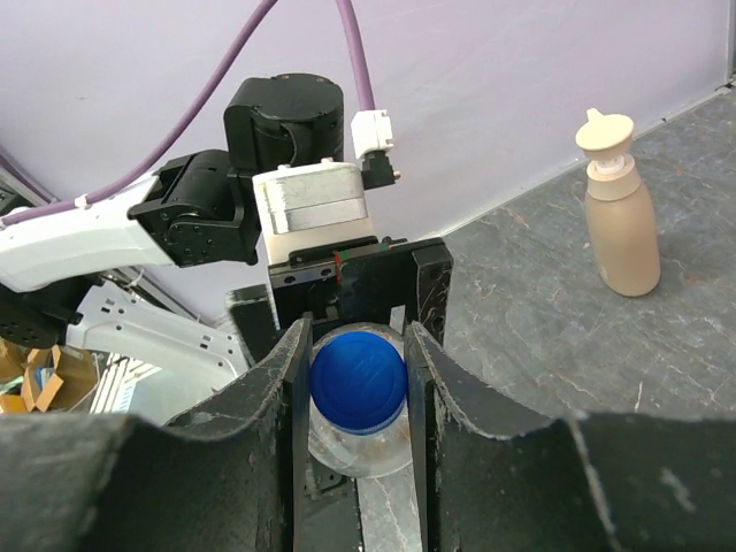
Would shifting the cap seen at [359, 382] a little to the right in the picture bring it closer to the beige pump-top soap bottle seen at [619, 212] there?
Yes
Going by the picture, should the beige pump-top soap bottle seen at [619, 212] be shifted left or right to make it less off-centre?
Left
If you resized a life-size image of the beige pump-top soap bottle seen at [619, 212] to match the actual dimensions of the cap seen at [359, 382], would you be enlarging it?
No
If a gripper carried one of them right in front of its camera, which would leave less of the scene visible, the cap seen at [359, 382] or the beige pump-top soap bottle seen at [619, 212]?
The beige pump-top soap bottle
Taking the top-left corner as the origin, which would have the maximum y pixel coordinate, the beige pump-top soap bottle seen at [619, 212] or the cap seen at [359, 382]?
The cap
